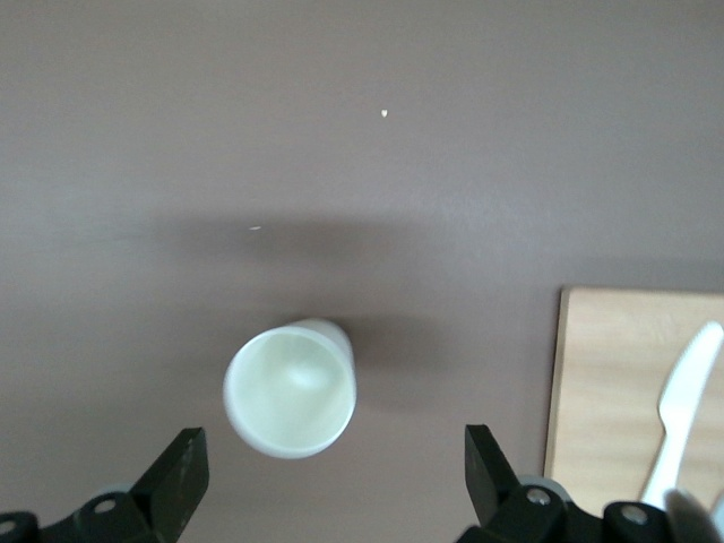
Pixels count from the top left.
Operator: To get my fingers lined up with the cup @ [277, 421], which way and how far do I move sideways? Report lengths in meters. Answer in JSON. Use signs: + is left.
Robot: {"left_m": 0.043}
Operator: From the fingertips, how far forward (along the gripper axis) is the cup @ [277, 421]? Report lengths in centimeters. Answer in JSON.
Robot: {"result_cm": 10.7}
